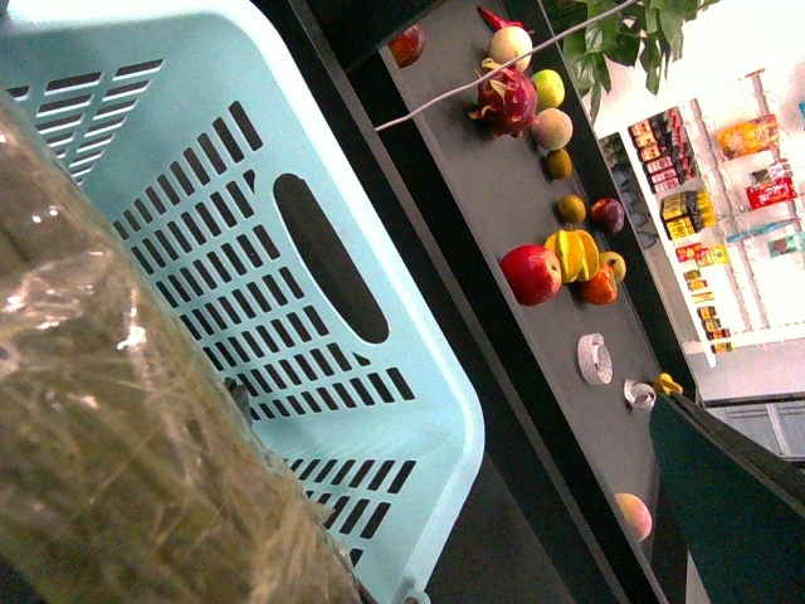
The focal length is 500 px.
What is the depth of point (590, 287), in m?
1.03
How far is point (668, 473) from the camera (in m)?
0.10
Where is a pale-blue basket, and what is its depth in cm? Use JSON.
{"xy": [174, 106], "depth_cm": 25.1}
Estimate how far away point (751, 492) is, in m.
0.07
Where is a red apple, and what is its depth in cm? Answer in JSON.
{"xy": [532, 271], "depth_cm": 76.6}
